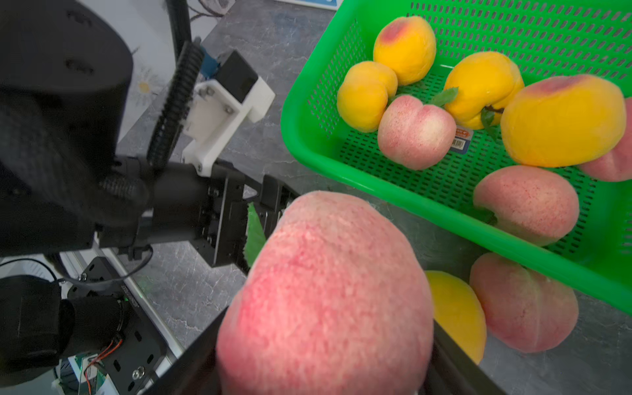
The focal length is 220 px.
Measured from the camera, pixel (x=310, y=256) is 6.9 cm away.
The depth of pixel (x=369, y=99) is 26.0 cm.
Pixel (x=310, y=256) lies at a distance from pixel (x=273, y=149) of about 30.9 cm.
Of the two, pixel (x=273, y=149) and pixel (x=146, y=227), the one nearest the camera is pixel (x=146, y=227).
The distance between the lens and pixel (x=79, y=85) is 7.6 cm.
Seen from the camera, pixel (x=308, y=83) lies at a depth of 25.5 cm.
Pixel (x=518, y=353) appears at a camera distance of 21.4 cm.
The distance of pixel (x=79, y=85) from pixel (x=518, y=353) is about 35.5 cm.
